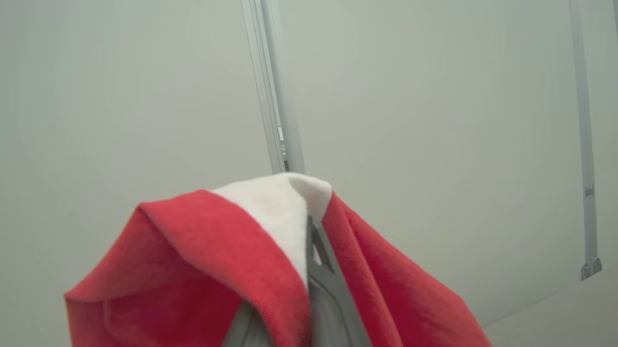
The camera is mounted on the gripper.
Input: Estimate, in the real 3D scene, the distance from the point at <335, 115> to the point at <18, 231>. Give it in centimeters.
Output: 64.9 centimeters
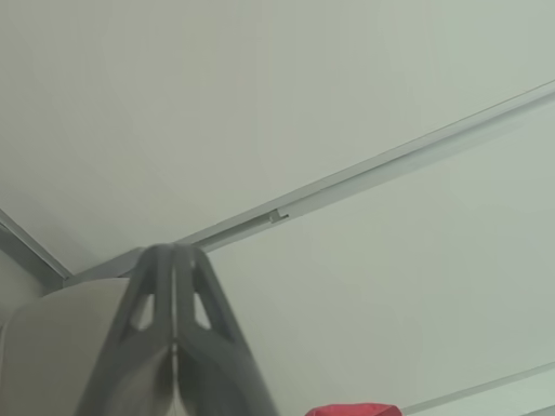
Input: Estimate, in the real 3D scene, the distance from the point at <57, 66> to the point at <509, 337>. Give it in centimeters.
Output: 130.7 centimeters
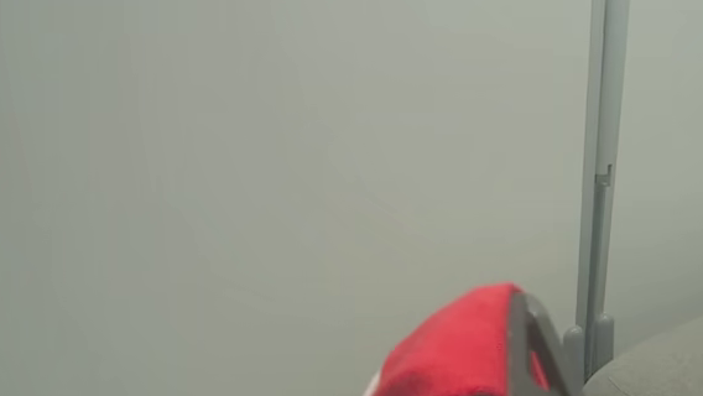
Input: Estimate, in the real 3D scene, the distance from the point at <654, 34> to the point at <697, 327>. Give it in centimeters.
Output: 45.8 centimeters
